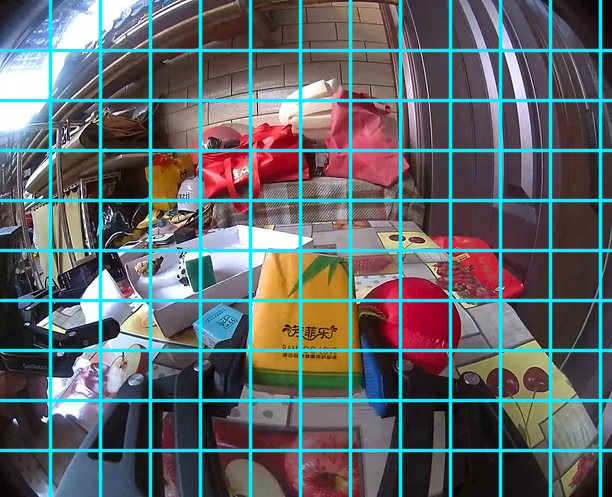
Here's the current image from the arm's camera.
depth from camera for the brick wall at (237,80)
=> Approx. 91.7cm
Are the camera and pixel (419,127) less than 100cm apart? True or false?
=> True
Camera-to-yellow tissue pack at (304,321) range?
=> Approx. 10.0cm
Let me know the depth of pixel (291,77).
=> Approx. 89.5cm
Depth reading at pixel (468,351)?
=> Approx. 19.2cm
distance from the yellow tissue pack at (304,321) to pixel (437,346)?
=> Approx. 6.1cm
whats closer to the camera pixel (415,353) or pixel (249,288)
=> Pixel (415,353)
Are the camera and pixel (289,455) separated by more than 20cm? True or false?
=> False
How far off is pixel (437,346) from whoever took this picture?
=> Approx. 8.8cm
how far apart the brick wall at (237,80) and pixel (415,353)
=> Approx. 131.8cm
